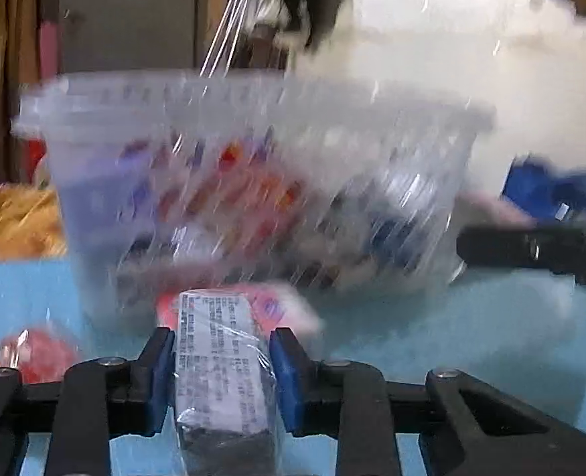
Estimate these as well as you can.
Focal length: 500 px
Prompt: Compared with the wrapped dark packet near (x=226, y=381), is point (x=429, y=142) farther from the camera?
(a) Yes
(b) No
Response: a

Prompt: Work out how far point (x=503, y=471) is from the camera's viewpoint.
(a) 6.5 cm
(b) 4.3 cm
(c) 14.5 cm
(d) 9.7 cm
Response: a

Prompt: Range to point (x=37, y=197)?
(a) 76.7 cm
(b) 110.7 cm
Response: b

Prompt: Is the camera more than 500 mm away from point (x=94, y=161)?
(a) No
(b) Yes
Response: a

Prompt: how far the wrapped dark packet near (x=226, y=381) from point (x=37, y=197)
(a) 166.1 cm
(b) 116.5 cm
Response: b

